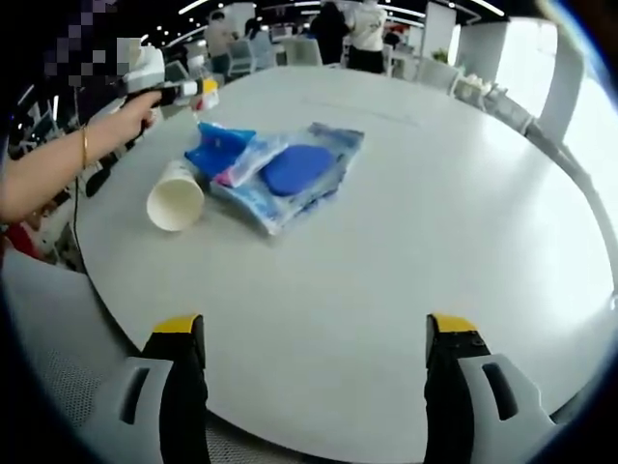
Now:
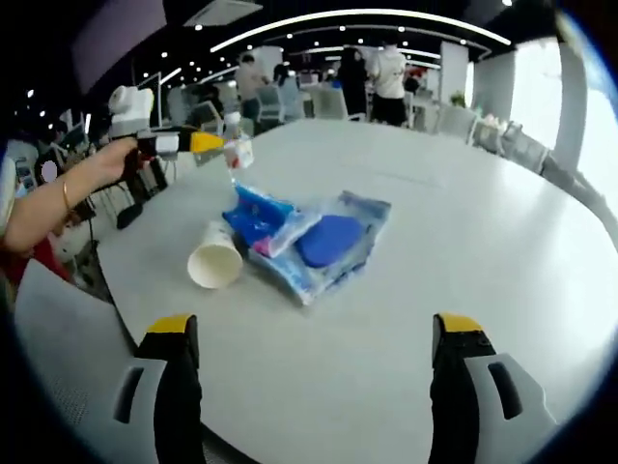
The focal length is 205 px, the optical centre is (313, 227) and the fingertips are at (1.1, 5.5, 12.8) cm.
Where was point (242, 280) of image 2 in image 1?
[206, 218]
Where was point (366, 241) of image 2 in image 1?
[337, 169]
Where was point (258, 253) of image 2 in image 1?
[219, 185]
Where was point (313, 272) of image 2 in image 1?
[279, 200]
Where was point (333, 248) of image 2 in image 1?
[301, 177]
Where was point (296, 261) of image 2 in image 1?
[261, 190]
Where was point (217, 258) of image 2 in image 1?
[178, 195]
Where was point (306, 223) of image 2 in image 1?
[270, 151]
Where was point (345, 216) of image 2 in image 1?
[314, 145]
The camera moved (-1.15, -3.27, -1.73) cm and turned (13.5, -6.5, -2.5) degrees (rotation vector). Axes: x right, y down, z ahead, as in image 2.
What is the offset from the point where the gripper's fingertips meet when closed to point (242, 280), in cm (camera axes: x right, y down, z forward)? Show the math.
Match in image 1: (206, 218)
Lens distortion: too large to triangulate
Estimated depth ≈ 25.3 cm
Right of the camera ≈ -9.3 cm
Down from the camera ≈ 7.0 cm
From the fingertips = (right, down, depth) − fingertips = (-9.3, 7.0, 25.3) − (1.1, 5.5, 12.8) = (-10.4, 1.5, 12.5) cm
Is that point where the fingertips would close? no
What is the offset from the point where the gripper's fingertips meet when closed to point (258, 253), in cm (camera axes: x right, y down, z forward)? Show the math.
Match in image 1: (219, 185)
Lens distortion: too large to triangulate
Estimated depth ≈ 24.5 cm
Right of the camera ≈ -6.8 cm
Down from the camera ≈ 3.2 cm
From the fingertips = (right, down, depth) − fingertips = (-6.8, 3.2, 24.5) − (1.1, 5.5, 12.8) = (-7.9, -2.3, 11.7) cm
Is that point where the fingertips would close? no
